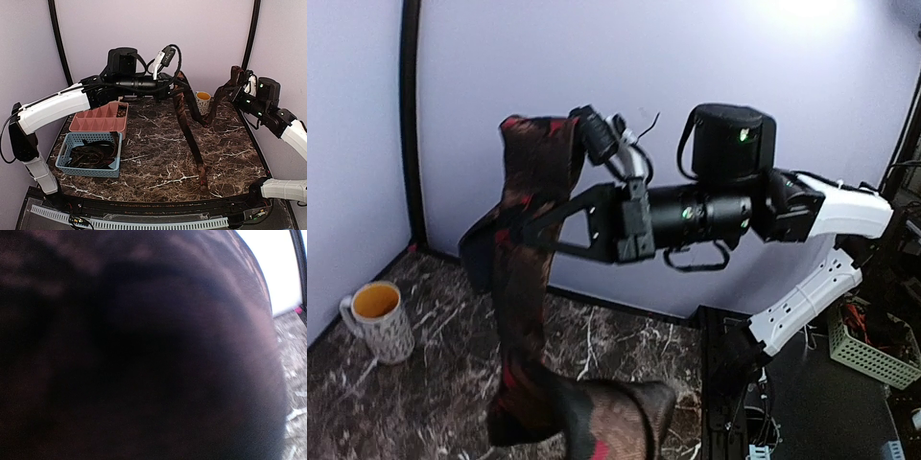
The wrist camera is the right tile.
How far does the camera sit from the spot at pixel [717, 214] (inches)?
Close to 10.8 in.
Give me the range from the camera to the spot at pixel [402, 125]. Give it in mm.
612 mm.
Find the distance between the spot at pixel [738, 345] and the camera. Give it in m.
Close to 0.465 m.
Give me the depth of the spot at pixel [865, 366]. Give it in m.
It's about 0.568 m away.
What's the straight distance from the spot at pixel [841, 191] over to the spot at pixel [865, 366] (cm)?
I'd say 56.3 cm.
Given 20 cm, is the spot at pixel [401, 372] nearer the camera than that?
No
